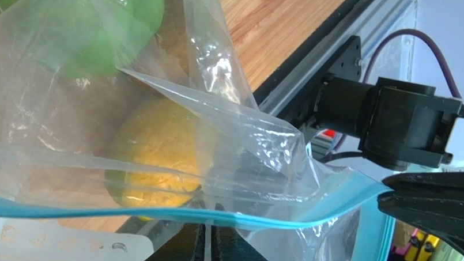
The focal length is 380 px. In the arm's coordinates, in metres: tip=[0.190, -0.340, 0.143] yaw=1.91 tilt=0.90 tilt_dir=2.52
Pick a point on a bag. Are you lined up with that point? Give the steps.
Bag: at (80, 130)
Going straight down, the gripper lands at: (58, 133)
Error right in the picture ≈ 0.014 m
Error up in the picture ≈ -0.001 m
Picture right, in the arm's axes = (cos(yaw), sin(yaw)) = (cos(1.91), sin(1.91)) = (-0.333, 0.943)
Picture up, in the arm's axes = (-sin(yaw), cos(yaw)) = (-0.943, -0.333)
Move = error right · picture right + error up · picture up = 0.014 · (-0.333, 0.943) + (-0.001) · (-0.943, -0.333) = (-0.004, 0.014) m
Goal = tip + move = (0.190, -0.340) + (-0.004, 0.014) = (0.186, -0.326) m
Length of the move = √((-0.004)² + 0.014²) = 0.015 m
Lined up (within 0.02 m)? 0.015 < 0.02, so yes
